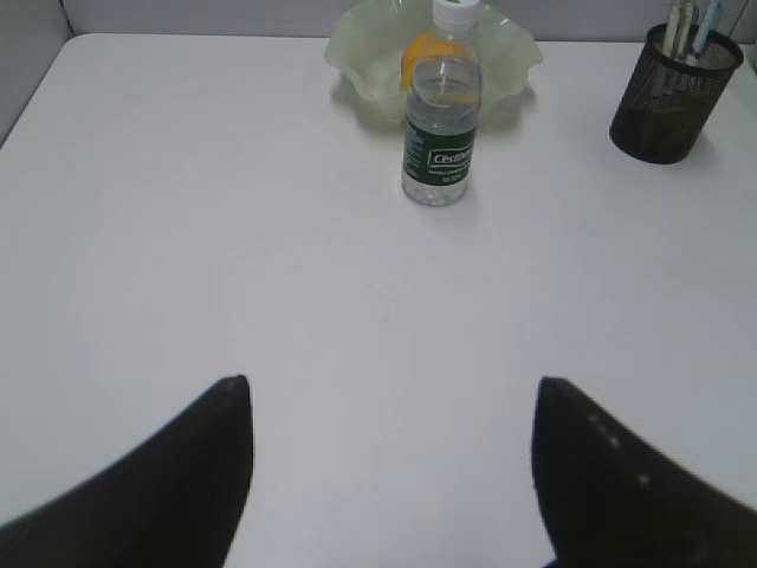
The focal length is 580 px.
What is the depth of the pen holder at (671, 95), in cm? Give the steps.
Actual span: about 7.5 cm
Opposite edges: (633, 73), (710, 112)
Span in the image = sqrt((710 - 633)^2 + (112 - 73)^2) = 86 px
Distance from the camera = focal length * actual span / span in the image = 580 * 7.5 / 86 = 50.6 cm
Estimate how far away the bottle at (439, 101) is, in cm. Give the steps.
Actual span: about 5.5 cm
Opposite edges: (407, 99), (479, 104)
Span in the image = sqrt((479 - 407)^2 + (104 - 99)^2) = 72 px
Distance from the camera = focal length * actual span / span in the image = 580 * 5.5 / 72 = 44.3 cm
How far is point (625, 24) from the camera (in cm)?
70.3
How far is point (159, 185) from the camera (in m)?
0.506
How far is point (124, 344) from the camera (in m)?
0.397
